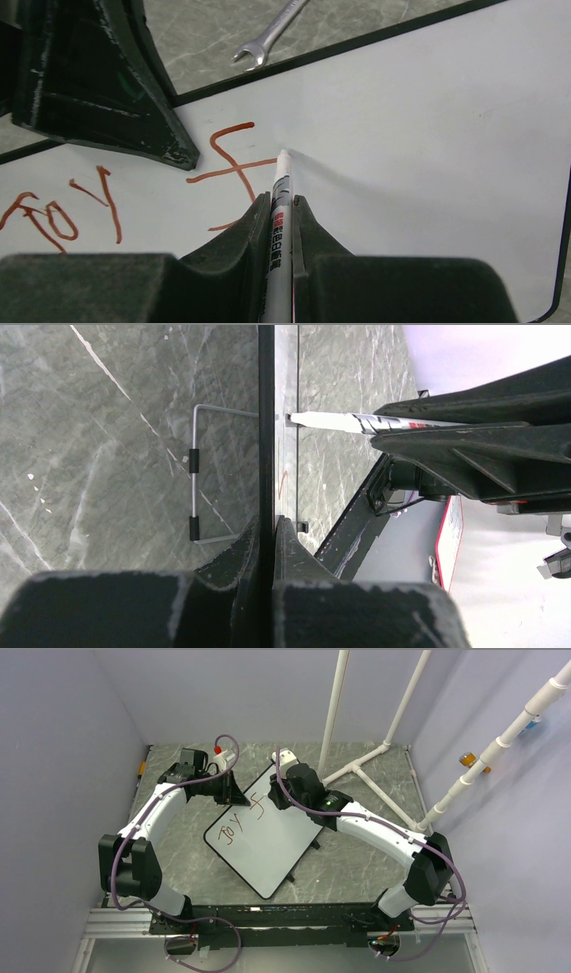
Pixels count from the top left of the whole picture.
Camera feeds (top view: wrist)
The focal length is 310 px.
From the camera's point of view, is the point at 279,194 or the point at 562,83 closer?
the point at 279,194

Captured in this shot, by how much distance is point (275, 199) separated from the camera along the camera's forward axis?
0.462 feet

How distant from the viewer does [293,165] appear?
7.77 inches

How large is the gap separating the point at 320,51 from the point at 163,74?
8.8 cm

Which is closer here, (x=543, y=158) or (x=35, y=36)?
(x=35, y=36)

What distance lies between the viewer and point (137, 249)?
221 mm

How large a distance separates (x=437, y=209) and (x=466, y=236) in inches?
1.49

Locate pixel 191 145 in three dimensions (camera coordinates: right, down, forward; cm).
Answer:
(-5.4, -0.9, 18.3)

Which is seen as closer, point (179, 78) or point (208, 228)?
point (208, 228)

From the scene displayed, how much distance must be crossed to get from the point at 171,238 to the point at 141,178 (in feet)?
0.162

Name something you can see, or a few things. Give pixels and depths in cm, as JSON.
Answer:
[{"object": "small wrench", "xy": [271, 33], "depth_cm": 42.5}, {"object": "white marker", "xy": [281, 182], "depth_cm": 15.4}, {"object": "whiteboard", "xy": [430, 136], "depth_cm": 19.1}]

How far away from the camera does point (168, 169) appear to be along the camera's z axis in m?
0.194

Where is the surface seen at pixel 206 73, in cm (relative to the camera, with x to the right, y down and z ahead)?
(-10.9, -12.1, 43.1)

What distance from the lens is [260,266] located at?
0.298ft

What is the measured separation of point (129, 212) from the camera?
0.678 feet

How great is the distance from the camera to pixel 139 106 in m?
0.164

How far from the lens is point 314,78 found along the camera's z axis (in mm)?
174

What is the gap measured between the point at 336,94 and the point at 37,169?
0.184m
